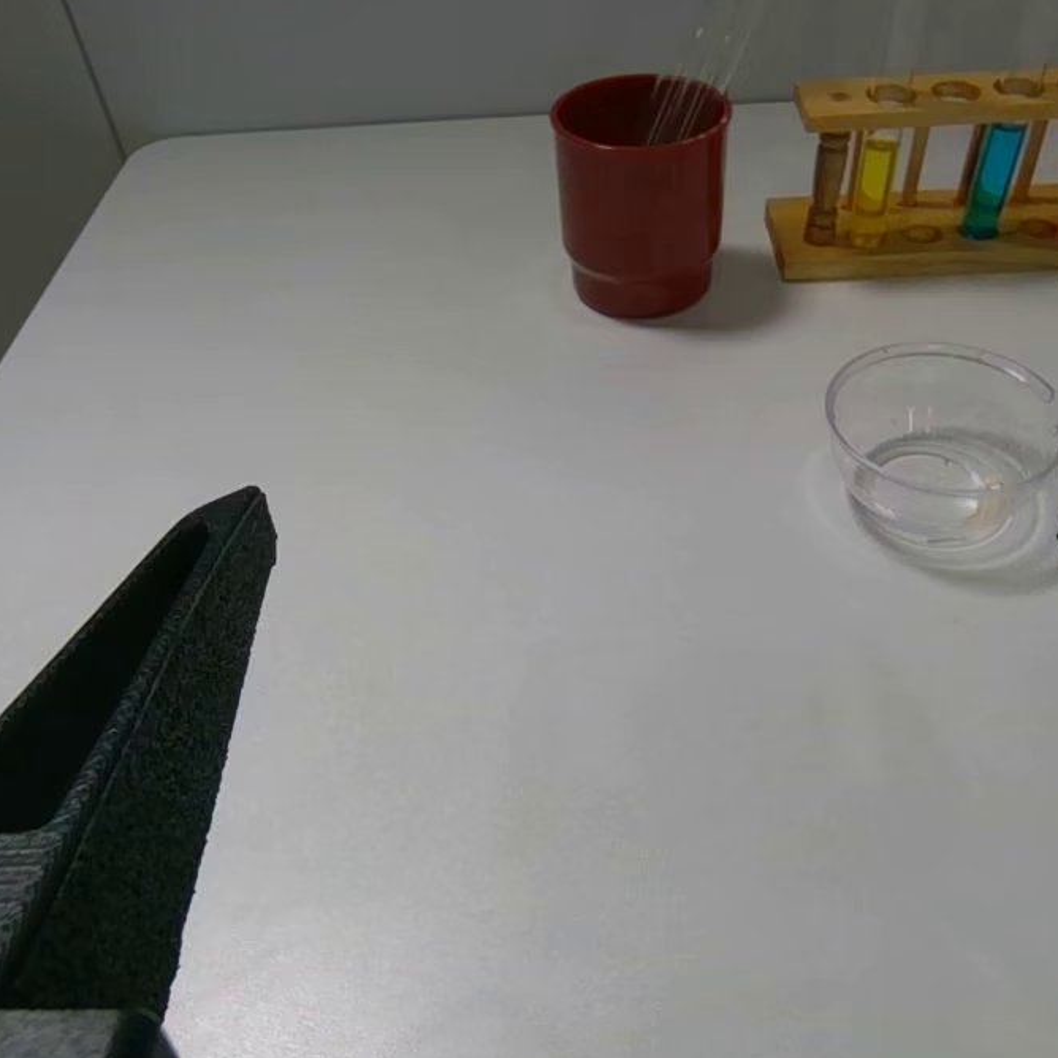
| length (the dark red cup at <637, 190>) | 11.5 centimetres |
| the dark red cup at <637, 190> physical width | 7.3 centimetres |
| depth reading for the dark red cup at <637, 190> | 44.7 centimetres |
